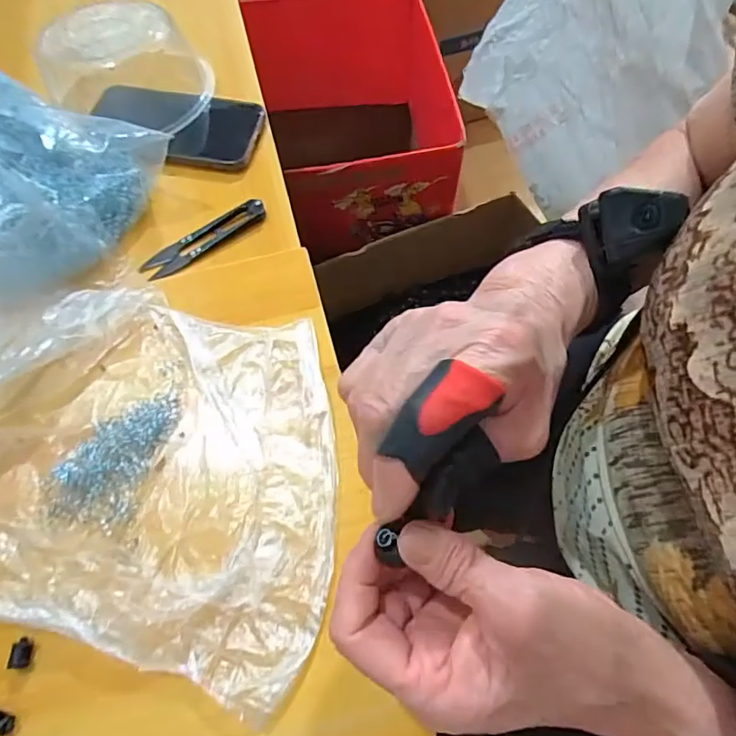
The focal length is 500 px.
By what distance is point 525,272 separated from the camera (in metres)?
0.248

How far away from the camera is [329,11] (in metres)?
0.780

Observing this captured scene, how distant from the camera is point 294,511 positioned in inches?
11.69

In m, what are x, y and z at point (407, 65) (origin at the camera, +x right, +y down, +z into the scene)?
(0.068, -0.518, 0.865)

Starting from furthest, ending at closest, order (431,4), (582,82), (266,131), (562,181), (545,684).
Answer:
(431,4), (562,181), (582,82), (266,131), (545,684)

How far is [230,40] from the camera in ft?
2.434

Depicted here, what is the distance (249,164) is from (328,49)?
0.549 metres

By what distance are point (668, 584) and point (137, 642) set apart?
26.7 centimetres

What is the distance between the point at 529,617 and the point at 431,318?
0.353ft

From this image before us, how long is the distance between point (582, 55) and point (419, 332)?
485 mm

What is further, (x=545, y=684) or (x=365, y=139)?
(x=365, y=139)

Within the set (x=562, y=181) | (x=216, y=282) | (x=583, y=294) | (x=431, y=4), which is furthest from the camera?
(x=431, y=4)

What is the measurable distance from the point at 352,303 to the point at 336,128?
388 mm

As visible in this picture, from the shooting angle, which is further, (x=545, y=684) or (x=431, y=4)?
(x=431, y=4)

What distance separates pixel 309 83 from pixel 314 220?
1.111 ft

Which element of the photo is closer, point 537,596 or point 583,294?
point 537,596

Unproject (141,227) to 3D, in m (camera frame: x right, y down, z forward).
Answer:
(-0.175, -0.109, 0.390)

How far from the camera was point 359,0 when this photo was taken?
0.778 meters

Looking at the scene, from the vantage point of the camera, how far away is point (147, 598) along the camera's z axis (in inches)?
10.66

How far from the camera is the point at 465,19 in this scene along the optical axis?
0.920 metres

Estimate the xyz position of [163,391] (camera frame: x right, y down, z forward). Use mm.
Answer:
(-134, 16, 331)

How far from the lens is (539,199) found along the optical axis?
2.134ft

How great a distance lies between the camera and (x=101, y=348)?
0.339 meters
